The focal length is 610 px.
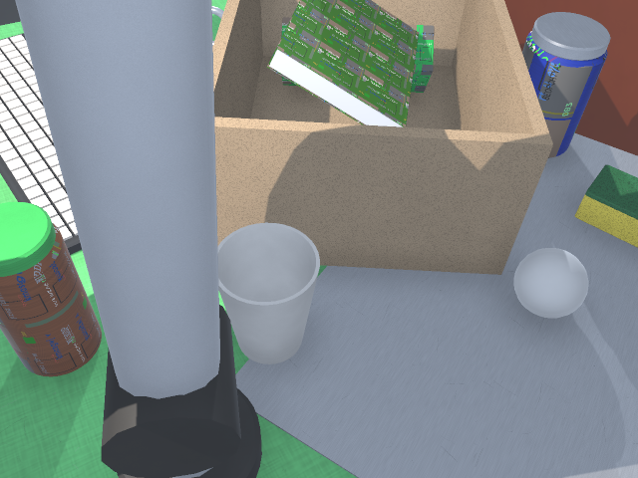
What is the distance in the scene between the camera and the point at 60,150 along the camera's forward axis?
23.1cm

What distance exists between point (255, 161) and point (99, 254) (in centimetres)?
27.2

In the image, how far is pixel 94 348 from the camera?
1.763ft

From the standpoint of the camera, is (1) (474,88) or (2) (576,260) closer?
(2) (576,260)

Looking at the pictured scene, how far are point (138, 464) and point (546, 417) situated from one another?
337mm

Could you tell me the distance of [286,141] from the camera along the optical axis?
0.506 metres

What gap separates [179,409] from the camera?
347 mm

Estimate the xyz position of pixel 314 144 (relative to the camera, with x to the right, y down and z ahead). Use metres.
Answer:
(-0.004, -0.079, 0.507)

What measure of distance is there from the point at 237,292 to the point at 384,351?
14.4cm

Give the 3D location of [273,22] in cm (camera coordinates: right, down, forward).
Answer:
(-6.3, -30.1, 84.3)

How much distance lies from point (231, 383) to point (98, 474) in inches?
6.71

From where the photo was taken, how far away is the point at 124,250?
258mm

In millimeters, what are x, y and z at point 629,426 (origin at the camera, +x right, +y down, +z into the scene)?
(264, 160, 512)

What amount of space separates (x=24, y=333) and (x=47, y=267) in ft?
0.225

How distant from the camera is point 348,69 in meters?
0.611

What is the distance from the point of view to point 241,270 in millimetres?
531

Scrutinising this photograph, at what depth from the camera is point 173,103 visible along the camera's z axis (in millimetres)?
214

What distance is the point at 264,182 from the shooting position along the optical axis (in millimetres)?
542

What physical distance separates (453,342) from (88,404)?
32.7 centimetres

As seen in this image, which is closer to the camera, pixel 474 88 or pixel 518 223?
pixel 518 223
